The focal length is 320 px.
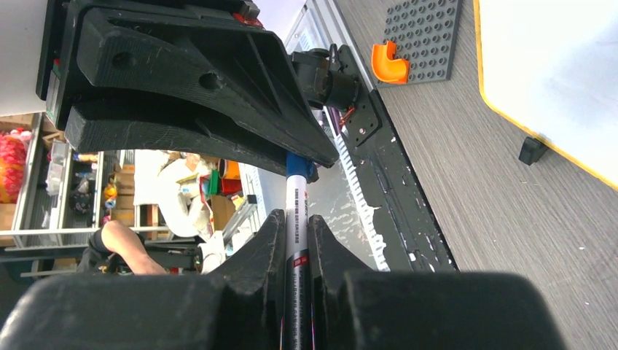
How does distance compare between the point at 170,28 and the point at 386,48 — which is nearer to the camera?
the point at 170,28

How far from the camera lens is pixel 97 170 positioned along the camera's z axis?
146.09 inches

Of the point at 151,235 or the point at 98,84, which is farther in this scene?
the point at 151,235

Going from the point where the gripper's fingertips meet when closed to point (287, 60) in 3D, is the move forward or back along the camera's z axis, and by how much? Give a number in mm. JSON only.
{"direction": "forward", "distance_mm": 26}

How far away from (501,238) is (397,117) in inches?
8.87

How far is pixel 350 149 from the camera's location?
57.5 centimetres

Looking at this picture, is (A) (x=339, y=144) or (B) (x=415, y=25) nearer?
(B) (x=415, y=25)

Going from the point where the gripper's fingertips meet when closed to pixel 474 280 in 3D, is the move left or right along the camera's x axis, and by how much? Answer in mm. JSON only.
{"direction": "right", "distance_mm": 21}

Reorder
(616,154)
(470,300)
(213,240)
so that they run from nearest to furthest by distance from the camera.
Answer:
(470,300) → (616,154) → (213,240)

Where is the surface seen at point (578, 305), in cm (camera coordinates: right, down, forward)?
(25.6, 11.9, 29.2)

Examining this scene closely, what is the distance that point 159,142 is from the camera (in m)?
0.145

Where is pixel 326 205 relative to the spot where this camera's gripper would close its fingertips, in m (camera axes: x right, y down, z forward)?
(0.046, 0.036, 0.479)

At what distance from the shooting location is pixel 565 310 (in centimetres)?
30.0

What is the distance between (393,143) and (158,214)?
11.795 ft

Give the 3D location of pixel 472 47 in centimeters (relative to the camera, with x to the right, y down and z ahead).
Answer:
(21.0, -16.4, 39.1)

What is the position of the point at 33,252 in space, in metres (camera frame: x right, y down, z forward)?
(-2.927, 0.795, 3.362)

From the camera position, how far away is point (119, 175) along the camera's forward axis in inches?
148.67

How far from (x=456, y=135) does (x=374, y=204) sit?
0.170 metres

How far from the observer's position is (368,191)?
0.533 m

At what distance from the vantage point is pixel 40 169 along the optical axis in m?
3.553

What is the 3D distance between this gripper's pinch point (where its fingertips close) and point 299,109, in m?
0.061

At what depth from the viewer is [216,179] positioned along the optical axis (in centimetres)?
313.3

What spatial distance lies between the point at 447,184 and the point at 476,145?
0.200 ft

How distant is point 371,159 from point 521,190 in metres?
0.234

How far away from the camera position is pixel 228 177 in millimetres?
3108

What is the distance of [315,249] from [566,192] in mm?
323

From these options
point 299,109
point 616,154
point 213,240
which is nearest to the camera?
point 299,109
